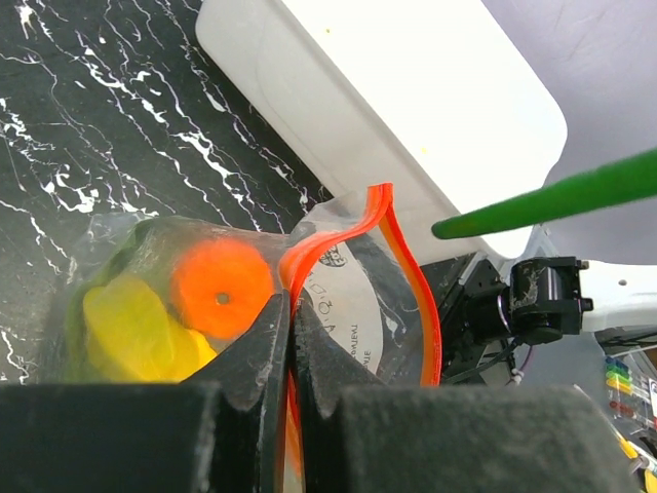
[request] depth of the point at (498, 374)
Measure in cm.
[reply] About 59 cm
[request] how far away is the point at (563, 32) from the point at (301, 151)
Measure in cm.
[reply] About 40 cm
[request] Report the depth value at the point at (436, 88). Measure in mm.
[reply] About 640 mm
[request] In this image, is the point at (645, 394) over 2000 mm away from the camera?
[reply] No
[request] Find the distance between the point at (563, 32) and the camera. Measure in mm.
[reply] About 607 mm
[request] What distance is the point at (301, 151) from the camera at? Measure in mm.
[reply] About 490 mm
